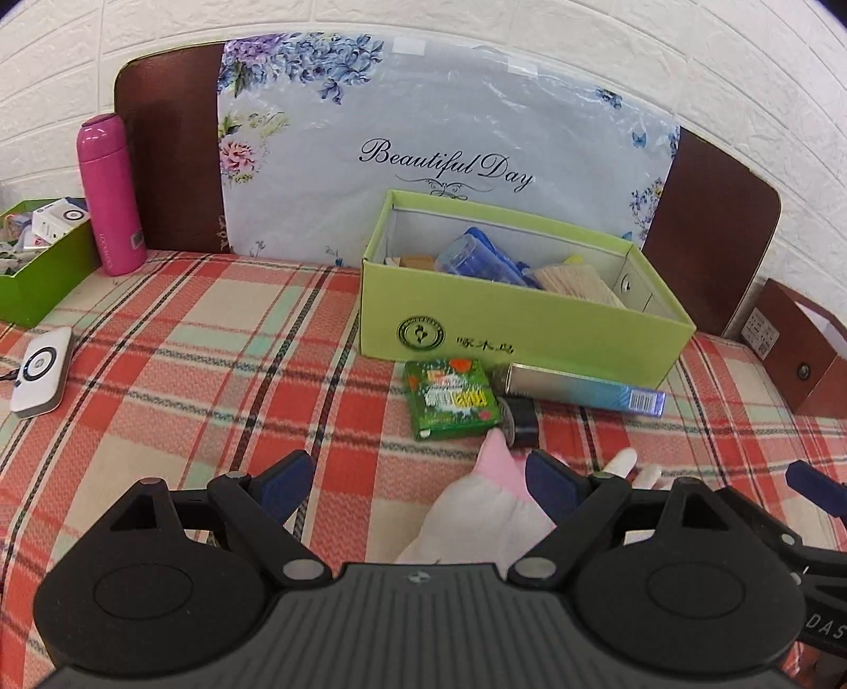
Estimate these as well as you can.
### If the pink bottle located at [110, 213] is towed to the left on screen, is it being pulled toward the green card pack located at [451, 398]?
no

### Shifting my gaze from the green card pack to the pink bottle located at [110, 213] in this shot, do my eyes move left or right?
left

### If a horizontal line sweeps down the photo from its top edge, which would it touch first, the pink bottle located at [110, 213] or the green card pack?
the pink bottle

